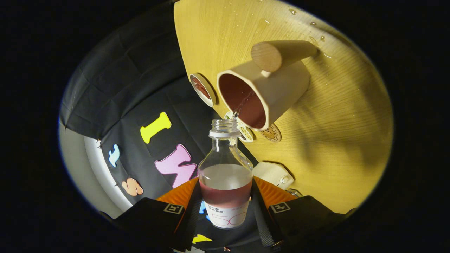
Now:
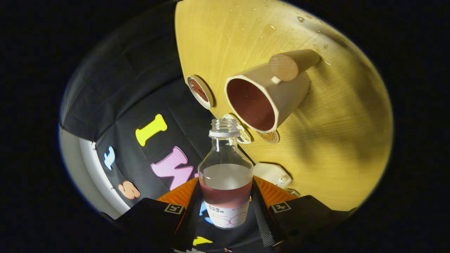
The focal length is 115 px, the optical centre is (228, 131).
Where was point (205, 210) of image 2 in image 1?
[205, 209]
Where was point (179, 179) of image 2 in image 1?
[182, 176]
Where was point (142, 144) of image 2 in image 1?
[147, 142]
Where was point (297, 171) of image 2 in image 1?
[299, 171]
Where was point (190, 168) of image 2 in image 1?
[193, 165]
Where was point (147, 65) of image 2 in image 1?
[151, 64]
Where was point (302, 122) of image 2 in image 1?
[304, 120]
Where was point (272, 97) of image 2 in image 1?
[260, 92]
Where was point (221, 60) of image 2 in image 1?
[220, 57]
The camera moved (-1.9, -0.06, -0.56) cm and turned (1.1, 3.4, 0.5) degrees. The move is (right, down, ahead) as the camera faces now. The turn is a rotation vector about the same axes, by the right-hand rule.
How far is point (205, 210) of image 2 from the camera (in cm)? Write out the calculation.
In image 1: (205, 209)
Lens distortion: too large to triangulate
Depth ≈ 60.5 cm
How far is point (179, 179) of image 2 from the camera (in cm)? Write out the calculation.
In image 1: (182, 176)
Lens distortion: too large to triangulate
Depth ≈ 65.4 cm
